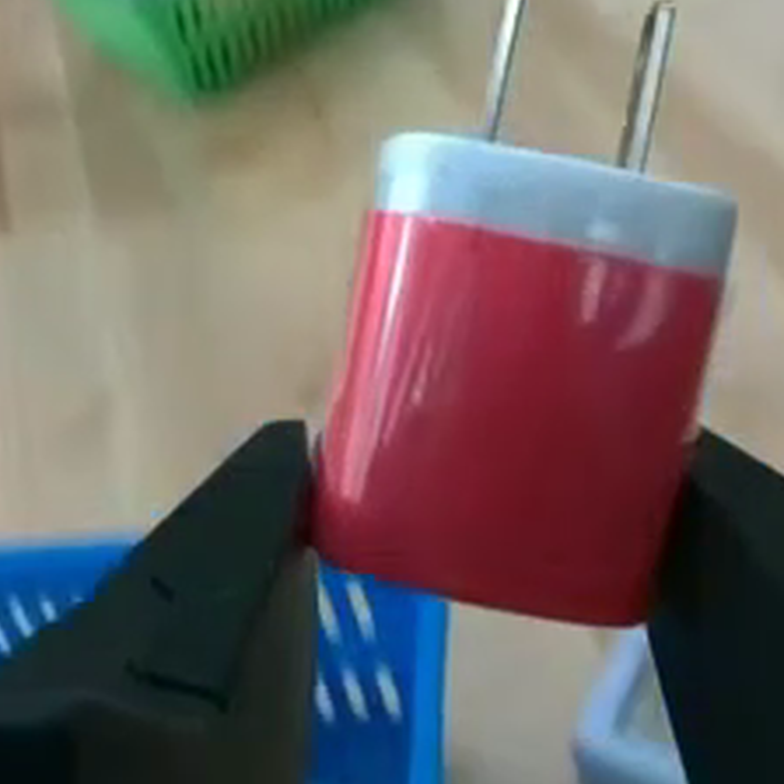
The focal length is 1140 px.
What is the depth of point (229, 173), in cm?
40.7
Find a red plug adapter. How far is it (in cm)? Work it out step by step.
Location: (523, 372)
Opposite edges: (357, 260), (713, 334)
Size in pixels = √((713 - 357)² + (334 - 260)²) = 364 px
Real size ≈ 2.8 cm
Distance = focal length × real size / size in pixels = 1140 × 2.8 / 364 = 8.8 cm
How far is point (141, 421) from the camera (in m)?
0.32
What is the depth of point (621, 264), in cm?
8.4
